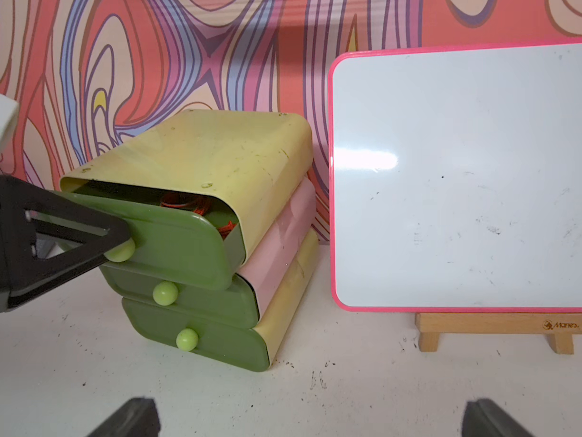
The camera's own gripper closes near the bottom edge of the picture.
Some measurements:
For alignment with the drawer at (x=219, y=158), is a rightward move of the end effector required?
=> No
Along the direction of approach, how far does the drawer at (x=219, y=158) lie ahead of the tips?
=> About 23.9 centimeters along the axis.
